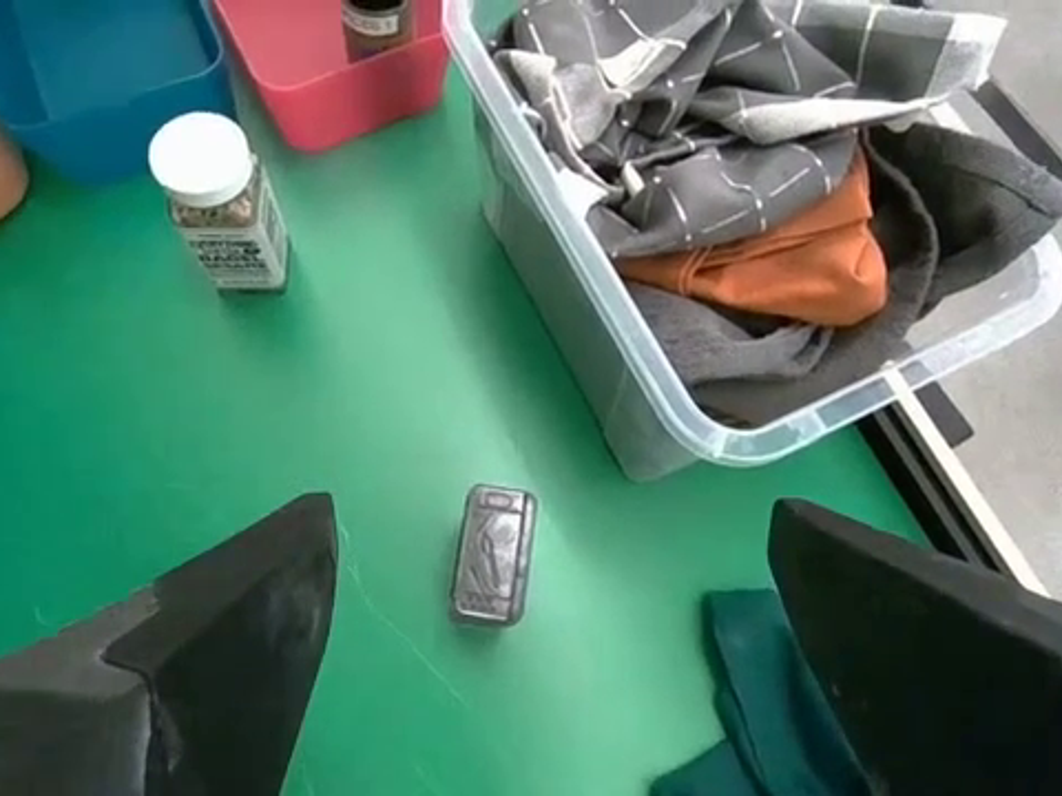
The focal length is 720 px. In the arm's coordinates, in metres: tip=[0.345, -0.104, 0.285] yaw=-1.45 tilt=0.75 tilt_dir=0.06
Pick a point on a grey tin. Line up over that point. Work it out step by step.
Grey tin: pixel (494, 551)
Where the gripper would land: (480, 647)
Gap right in the picture ≈ 0.002 m
Gap up in the picture ≈ 0.034 m
Picture right, in the arm's axes = (cos(yaw), sin(yaw)) = (cos(-1.45), sin(-1.45)) = (0.121, -0.993)
Picture up, in the arm's axes = (-sin(yaw), cos(yaw)) = (0.993, 0.121)
Move = gap right × picture right + gap up × picture up = 0.002 × (0.121, -0.993) + 0.034 × (0.993, 0.121) = (0.034, 0.002) m
New position = tip + move = (0.345, -0.104) + (0.034, 0.002) = (0.379, -0.102) m
Length of the move = √(0.034² + 0.002²) = 0.034 m
Lined up before moving (within 0.02 m)? 0.034 ≥ 0.02, so no
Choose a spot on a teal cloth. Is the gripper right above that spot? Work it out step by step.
Teal cloth: pixel (773, 662)
Where the gripper would land: (480, 647)
Gap right in the picture ≈ 0.146 m
Gap up in the picture ≈ -0.009 m
Picture right, in the arm's axes = (cos(yaw), sin(yaw)) = (cos(-1.45), sin(-1.45)) = (0.121, -0.993)
Picture up, in the arm's axes = (-sin(yaw), cos(yaw)) = (0.993, 0.121)
Move = gap right × picture right + gap up × picture up = 0.146 × (0.121, -0.993) + (-0.009) × (0.993, 0.121) = (0.009, -0.146) m
New position = tip + move = (0.345, -0.104) + (0.009, -0.146) = (0.354, -0.250) m
Length of the move = √(0.009² + (-0.146)²) = 0.146 m
Lined up (within 0.02 m)? 0.146 ≥ 0.02, so no
